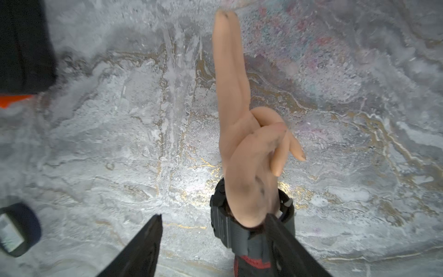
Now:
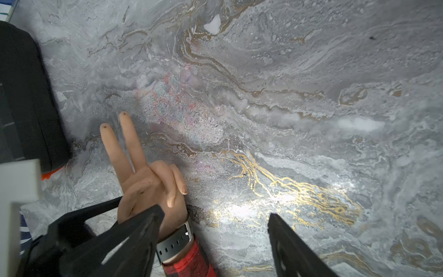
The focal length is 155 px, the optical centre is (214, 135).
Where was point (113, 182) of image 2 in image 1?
[136, 133]
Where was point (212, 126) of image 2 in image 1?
[346, 76]
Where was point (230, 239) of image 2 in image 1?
[317, 224]
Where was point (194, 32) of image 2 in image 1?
out of view
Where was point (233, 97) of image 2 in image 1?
[395, 41]
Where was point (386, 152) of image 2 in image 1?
out of view
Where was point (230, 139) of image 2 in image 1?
[368, 98]
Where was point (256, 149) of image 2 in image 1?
[401, 117]
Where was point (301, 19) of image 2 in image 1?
out of view
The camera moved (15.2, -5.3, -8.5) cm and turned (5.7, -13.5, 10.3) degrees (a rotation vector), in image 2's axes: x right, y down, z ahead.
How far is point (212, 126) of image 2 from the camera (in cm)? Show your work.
Match in image 1: (346, 76)
Lens distortion: small
Without the rotation = (346, 76) rotated by (-5.7, 13.5, -10.3) degrees = (401, 49)
Parallax in x = 401 - 212 = 189 px
Pixels from centre = 401 - 214 = 187 px
Depth = (focal length * move right - pixels from centre * move ahead) / parallax = (155 * 15.2 - 187 * (-8.5)) / 189 = (2356 - (-1589.5)) / 189 = 3945.5 / 189 = 20.9 cm
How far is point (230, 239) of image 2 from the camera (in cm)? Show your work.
Match in image 1: (317, 224)
Lens distortion: small, but non-square pixels can throw off triangulation
Estimated depth ~ 22.0 cm
